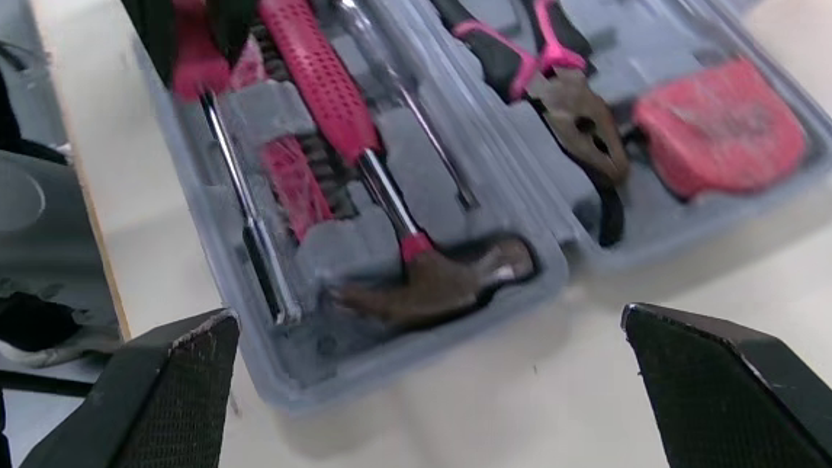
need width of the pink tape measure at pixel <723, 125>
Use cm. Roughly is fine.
6 cm.

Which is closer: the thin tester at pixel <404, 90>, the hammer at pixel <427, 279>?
The hammer.

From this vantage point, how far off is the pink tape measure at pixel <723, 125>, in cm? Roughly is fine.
22 cm.

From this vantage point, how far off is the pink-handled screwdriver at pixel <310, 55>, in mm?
253 mm.

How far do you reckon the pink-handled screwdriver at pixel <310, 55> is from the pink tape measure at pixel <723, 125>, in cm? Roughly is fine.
17 cm.

